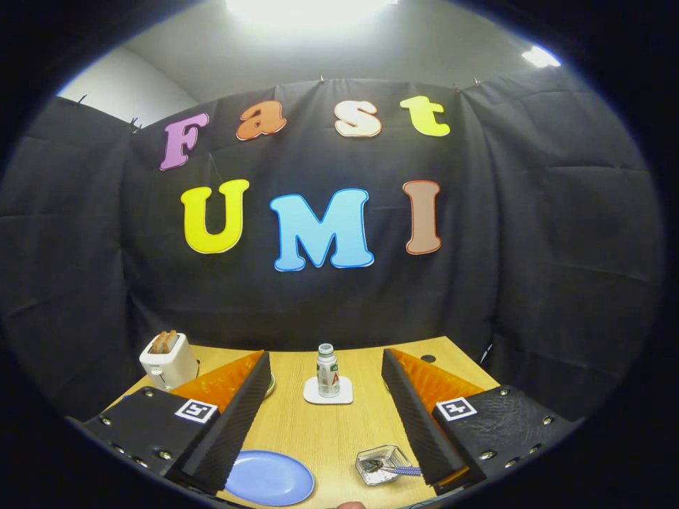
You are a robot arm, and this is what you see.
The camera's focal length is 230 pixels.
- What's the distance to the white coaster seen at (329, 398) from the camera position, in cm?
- 52.8cm
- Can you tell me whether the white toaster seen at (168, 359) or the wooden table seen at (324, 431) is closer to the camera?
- the wooden table
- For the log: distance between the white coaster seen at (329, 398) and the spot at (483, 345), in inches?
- 32.3in
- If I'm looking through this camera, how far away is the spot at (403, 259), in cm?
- 85.6cm
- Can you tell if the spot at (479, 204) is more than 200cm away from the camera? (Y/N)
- N
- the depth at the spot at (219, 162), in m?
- 0.819m
